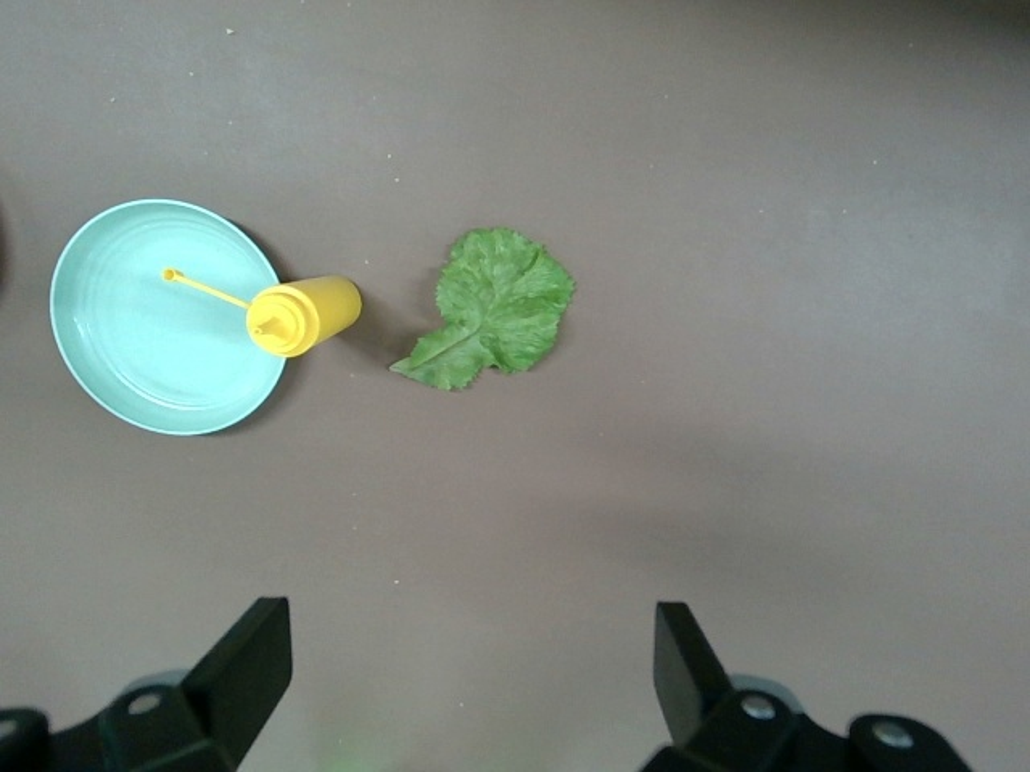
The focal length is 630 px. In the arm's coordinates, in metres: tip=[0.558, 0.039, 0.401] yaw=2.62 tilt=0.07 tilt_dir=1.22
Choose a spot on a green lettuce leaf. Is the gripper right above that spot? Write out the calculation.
Green lettuce leaf: pixel (502, 290)
Where the gripper would land: (496, 370)
Error right in the image ~ 0.007 m
Error up in the image ~ 0.072 m
Image right, in the arm's axes = (cos(yaw), sin(yaw)) = (cos(2.62), sin(2.62)) = (-0.867, 0.498)
Image up, in the arm's axes = (-sin(yaw), cos(yaw)) = (-0.498, -0.867)
Move = error right * image right + error up * image up = 0.007 * (-0.867, 0.498) + 0.072 * (-0.498, -0.867) = (-0.042, -0.059) m
New position = tip + move = (0.558, 0.039) + (-0.042, -0.059) = (0.516, -0.020) m
Distance to move = sqrt((-0.042)**2 + (-0.059)**2) = 0.072 m
Lined up (within 0.02 m)? 0.072 >= 0.02, so no
